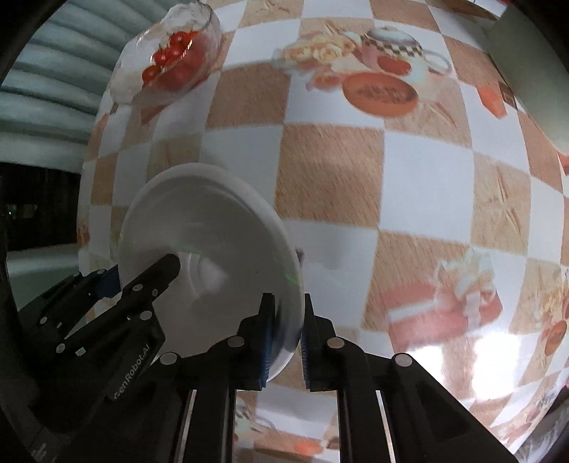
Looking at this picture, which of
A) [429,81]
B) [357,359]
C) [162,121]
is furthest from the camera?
[162,121]

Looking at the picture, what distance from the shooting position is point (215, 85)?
17.8 cm

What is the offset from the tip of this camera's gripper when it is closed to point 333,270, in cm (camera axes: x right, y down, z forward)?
(3.5, -1.5, 3.5)

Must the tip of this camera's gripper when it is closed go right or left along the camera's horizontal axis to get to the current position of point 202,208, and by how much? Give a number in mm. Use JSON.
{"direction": "left", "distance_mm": 54}

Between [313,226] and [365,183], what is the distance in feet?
0.169

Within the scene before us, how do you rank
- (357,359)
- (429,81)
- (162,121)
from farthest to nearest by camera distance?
1. (162,121)
2. (429,81)
3. (357,359)

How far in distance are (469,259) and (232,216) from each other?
0.182 m

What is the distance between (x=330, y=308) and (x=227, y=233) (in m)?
0.097

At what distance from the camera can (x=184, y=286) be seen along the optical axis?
15.2cm

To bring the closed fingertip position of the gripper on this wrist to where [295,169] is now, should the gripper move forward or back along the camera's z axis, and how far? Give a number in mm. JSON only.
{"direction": "forward", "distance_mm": 36}

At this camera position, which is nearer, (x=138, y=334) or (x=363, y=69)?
(x=138, y=334)

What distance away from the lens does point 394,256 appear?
5.93 inches

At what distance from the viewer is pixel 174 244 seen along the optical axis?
0.147 metres

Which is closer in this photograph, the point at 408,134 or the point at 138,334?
the point at 138,334

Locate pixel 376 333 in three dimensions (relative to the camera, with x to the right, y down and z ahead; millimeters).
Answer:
(74, 74, 158)

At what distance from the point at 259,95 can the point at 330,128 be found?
7.5 cm

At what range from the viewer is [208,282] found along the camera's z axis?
0.494ft

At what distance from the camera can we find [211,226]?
5.45 inches

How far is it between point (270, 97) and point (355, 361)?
20.1 centimetres

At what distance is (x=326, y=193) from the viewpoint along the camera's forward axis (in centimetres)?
16.1

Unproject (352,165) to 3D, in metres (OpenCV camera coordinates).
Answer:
(0.050, -0.058, 0.154)

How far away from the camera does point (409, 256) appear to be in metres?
0.147

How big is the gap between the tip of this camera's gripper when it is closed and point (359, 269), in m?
0.064

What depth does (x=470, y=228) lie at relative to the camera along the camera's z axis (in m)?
0.129

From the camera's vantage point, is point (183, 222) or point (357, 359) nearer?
point (357, 359)

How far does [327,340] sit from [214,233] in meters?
0.099

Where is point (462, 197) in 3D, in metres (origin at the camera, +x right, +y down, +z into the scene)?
(0.139, -0.036, 0.130)
